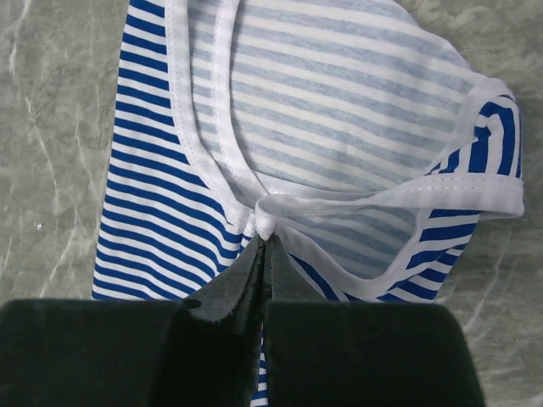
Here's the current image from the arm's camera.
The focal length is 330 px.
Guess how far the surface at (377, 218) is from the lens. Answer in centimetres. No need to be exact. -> 16 cm
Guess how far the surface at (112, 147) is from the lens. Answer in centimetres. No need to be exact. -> 20 cm
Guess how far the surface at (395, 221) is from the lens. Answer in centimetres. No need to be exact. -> 16 cm
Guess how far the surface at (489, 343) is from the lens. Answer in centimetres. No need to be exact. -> 16 cm
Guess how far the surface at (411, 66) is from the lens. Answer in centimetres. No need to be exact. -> 15 cm
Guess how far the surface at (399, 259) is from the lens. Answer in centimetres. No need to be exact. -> 16 cm
